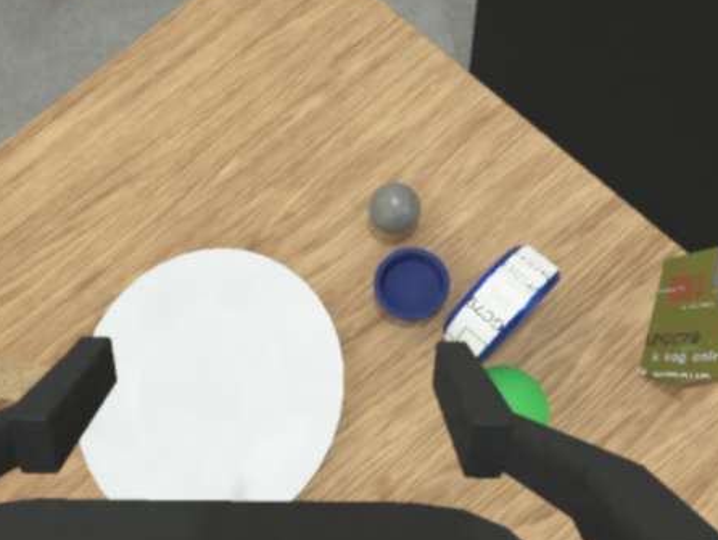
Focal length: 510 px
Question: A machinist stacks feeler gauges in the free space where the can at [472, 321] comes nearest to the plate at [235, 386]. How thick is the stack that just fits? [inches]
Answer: 3 in

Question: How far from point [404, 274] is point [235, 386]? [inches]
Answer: 6 in

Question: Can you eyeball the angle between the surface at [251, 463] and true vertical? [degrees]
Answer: 71 deg

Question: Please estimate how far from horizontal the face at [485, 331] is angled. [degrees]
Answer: 41 deg

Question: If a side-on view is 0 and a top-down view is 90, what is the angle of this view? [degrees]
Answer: 71 deg

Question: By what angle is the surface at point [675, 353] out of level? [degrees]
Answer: 68 deg

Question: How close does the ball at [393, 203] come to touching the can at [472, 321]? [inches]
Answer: 3 in

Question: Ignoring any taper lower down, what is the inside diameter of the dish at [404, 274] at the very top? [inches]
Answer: 2 in

